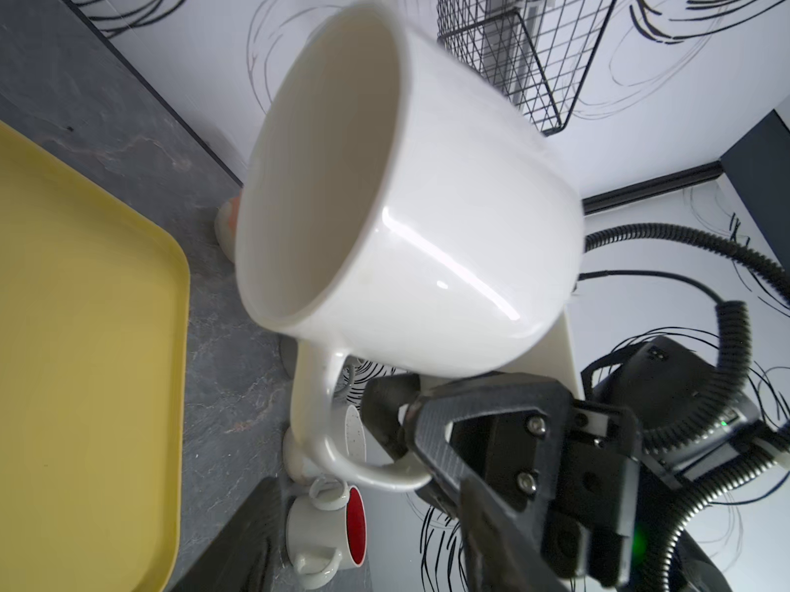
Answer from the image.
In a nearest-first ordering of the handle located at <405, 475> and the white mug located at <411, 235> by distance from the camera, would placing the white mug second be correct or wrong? wrong
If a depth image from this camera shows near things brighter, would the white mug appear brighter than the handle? yes
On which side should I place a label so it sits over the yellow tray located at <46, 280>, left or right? left
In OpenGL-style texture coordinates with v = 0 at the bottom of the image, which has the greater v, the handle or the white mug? the white mug
